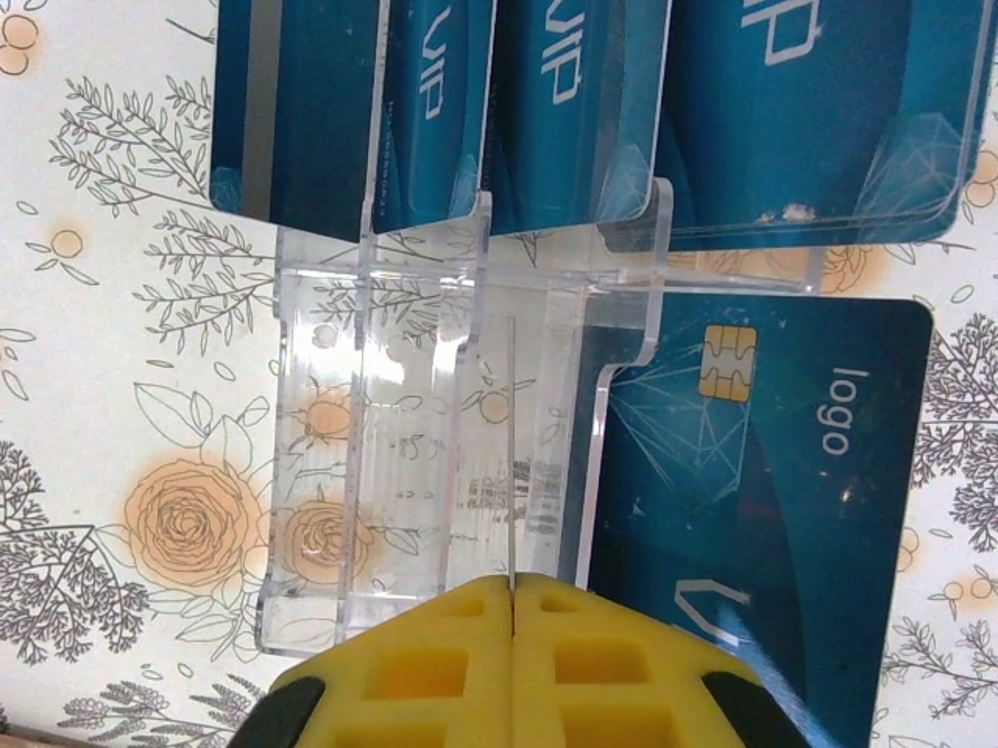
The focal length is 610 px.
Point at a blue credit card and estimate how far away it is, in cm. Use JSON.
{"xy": [760, 443], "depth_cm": 8.7}
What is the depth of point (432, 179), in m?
0.12
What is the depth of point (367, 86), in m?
0.15
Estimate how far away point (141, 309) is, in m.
0.18
